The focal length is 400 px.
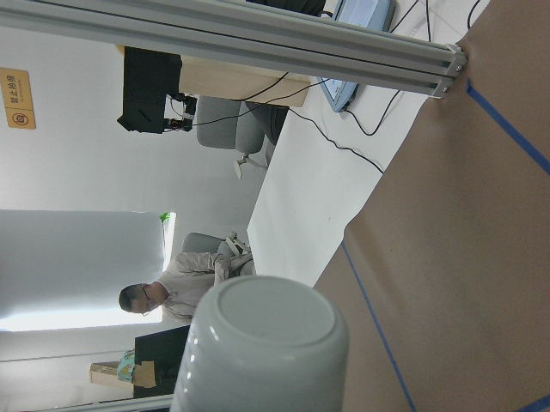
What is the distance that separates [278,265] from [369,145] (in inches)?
26.34

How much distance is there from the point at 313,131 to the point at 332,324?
1.022 meters

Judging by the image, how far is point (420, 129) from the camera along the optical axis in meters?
0.616

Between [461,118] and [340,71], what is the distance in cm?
18.5

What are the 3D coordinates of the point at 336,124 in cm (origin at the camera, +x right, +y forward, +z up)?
(16.4, 107.9, 21.9)

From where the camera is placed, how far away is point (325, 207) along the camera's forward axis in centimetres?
112.9

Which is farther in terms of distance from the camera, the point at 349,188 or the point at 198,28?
the point at 349,188

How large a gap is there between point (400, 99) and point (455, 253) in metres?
0.401

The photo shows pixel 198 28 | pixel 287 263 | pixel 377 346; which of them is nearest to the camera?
pixel 198 28

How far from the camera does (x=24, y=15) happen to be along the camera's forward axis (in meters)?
0.368

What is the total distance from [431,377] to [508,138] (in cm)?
35.4

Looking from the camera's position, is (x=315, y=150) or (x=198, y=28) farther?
(x=315, y=150)

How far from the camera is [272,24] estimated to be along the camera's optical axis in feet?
1.425

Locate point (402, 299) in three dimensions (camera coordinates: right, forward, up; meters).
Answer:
(0.206, 0.648, -0.154)

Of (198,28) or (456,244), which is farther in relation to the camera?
(456,244)

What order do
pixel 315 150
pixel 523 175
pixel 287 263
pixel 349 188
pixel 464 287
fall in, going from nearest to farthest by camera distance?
pixel 523 175 < pixel 464 287 < pixel 349 188 < pixel 315 150 < pixel 287 263

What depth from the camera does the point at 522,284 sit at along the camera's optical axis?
455 millimetres

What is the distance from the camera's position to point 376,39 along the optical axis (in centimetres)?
47.8

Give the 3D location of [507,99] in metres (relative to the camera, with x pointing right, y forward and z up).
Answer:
(0.279, 0.477, 0.127)

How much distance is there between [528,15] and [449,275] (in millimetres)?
336

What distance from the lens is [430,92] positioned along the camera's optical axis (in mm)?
554

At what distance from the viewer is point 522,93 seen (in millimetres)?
459

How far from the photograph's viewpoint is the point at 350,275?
79.8cm
